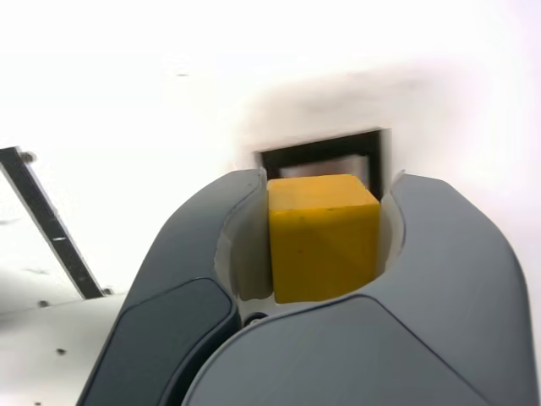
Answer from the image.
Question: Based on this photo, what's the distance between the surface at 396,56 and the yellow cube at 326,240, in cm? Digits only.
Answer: 16.8

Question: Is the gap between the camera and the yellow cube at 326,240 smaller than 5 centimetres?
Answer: no

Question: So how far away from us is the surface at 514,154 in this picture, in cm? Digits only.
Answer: 25.3

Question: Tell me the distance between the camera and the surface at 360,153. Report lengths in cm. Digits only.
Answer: 24.9

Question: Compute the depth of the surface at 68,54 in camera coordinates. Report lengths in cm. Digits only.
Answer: 21.2

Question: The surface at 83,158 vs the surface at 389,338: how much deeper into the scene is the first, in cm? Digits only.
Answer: 18.9

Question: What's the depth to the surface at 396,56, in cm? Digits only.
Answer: 21.9

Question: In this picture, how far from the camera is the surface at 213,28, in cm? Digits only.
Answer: 20.8

